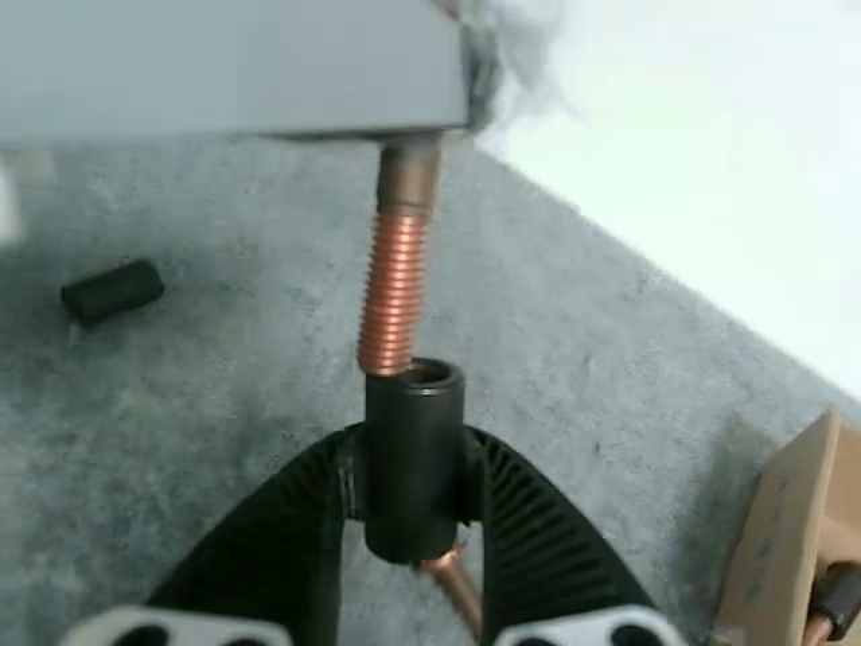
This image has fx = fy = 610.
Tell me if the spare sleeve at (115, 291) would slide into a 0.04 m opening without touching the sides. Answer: yep
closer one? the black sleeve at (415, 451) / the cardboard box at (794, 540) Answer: the black sleeve
